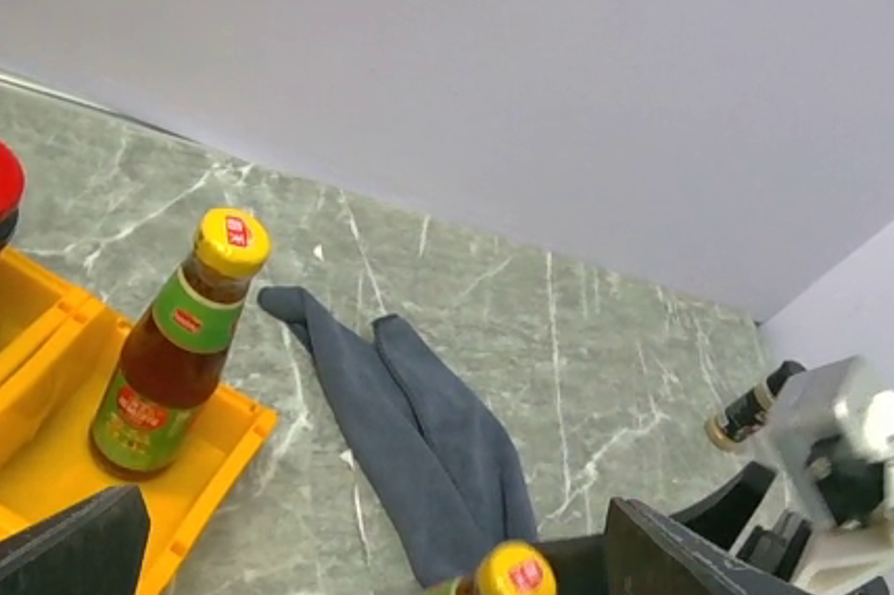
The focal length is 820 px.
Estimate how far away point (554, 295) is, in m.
0.82
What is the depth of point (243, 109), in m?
0.68
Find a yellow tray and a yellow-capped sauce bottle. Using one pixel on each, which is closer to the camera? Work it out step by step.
Yellow tray: pixel (17, 460), depth ≈ 45.4 cm
Yellow-capped sauce bottle: pixel (174, 351), depth ≈ 39.6 cm
Comparison: 39.6 < 45.4
Answer: yellow-capped sauce bottle
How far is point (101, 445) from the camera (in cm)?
46.1
